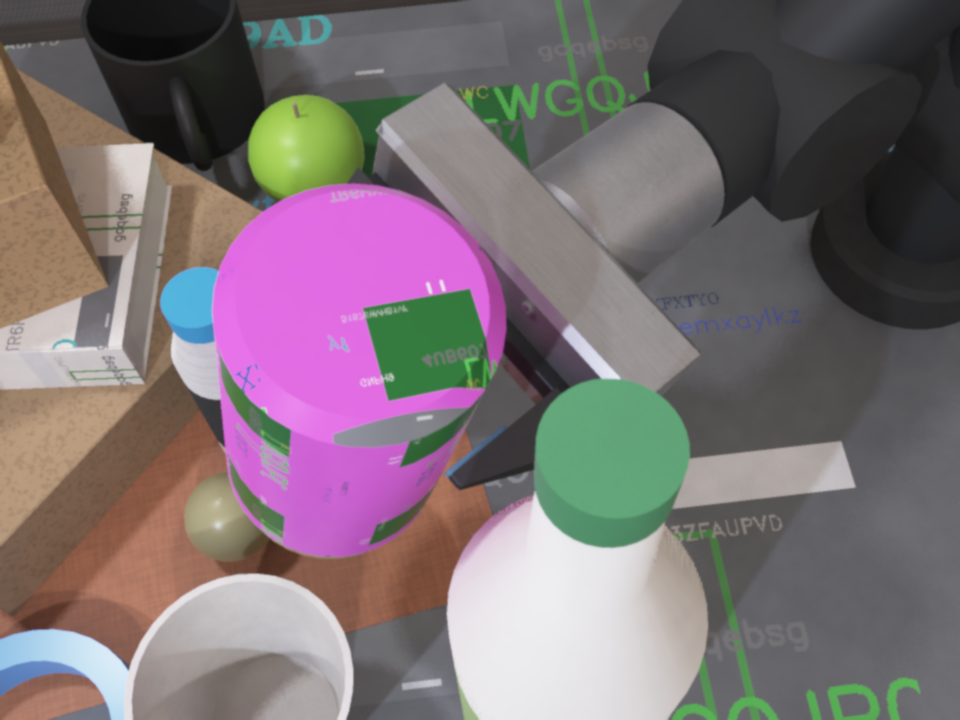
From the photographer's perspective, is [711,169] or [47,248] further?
[47,248]

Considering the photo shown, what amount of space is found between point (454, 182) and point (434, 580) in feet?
0.718

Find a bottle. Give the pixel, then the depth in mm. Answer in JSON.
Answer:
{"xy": [584, 572], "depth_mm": 226}

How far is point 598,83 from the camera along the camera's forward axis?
0.653 meters

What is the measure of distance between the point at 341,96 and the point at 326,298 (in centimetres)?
40.5

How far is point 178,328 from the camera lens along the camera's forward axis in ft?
1.391

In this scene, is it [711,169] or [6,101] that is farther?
[6,101]

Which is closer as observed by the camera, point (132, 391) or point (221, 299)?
point (221, 299)

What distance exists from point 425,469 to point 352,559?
0.679ft

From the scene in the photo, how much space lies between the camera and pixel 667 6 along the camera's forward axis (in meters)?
0.686

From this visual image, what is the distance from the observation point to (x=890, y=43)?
391 millimetres

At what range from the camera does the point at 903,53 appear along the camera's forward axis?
0.395 metres

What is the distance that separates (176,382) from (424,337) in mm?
269

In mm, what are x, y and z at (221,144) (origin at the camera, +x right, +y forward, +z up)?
(-156, 623, 130)

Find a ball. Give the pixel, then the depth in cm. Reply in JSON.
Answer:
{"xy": [221, 522], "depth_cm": 47.2}

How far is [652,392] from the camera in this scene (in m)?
0.208

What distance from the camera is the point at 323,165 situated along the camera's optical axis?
1.851ft

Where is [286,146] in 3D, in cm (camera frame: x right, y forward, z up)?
(-10.5, 56.0, 11.6)

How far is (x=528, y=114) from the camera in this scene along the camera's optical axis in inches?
25.28
